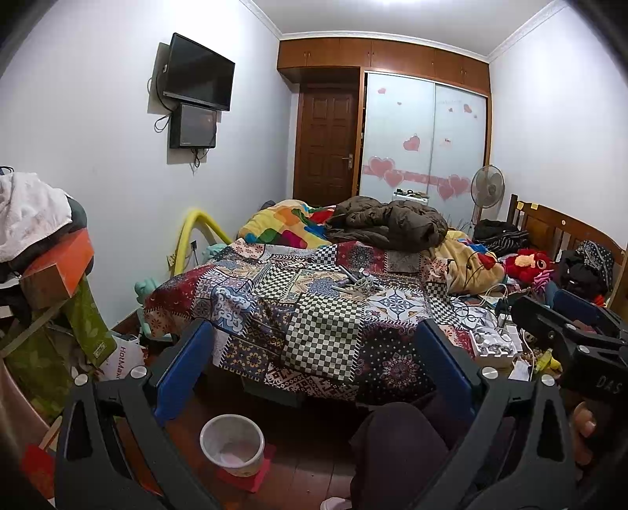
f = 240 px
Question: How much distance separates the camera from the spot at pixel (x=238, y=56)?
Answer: 1519 millimeters.

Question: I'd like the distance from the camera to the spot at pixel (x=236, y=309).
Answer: 632 millimeters.

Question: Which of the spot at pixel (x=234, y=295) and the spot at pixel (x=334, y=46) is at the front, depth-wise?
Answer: The spot at pixel (x=234, y=295).

